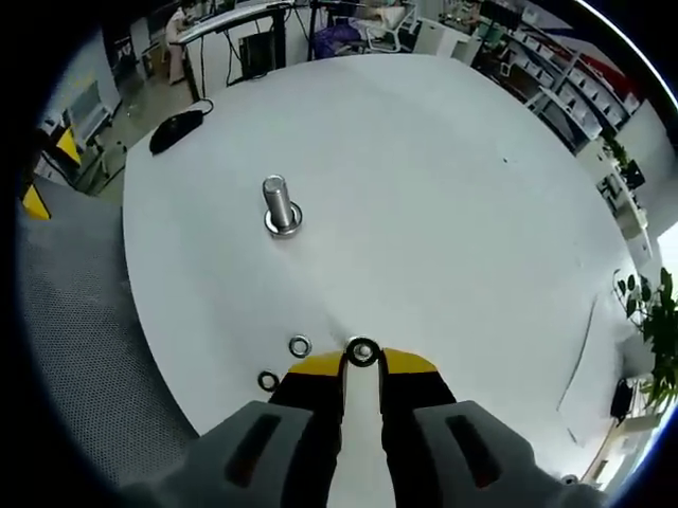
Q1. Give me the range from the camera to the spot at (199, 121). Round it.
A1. Around 0.27 m.

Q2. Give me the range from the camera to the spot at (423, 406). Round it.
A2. Around 0.06 m.

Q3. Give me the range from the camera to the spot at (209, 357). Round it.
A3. Around 0.16 m.

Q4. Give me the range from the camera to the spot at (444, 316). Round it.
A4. Around 0.20 m.

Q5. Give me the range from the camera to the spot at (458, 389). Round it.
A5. Around 0.17 m.

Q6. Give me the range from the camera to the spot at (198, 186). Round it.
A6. Around 0.22 m.

